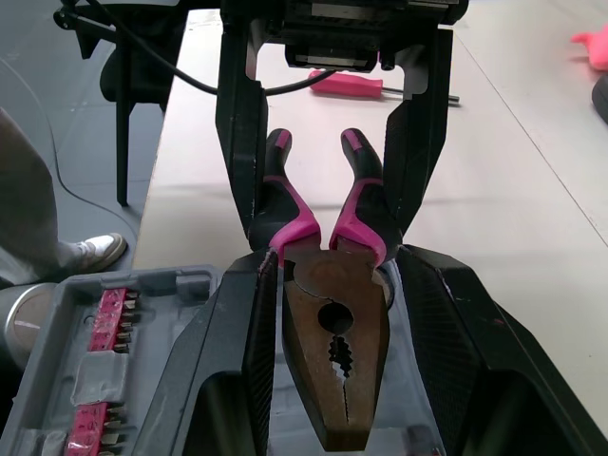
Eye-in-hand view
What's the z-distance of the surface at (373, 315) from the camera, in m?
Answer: 0.089 meters.
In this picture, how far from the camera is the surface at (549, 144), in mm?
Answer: Roughly 392 millimeters from the viewpoint.
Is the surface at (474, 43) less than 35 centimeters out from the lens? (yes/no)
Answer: No.
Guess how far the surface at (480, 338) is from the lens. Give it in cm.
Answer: Maybe 6.0 centimeters.
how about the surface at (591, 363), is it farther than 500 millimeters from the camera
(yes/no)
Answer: No.
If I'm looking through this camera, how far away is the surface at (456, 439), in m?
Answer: I'd estimate 0.065 meters.
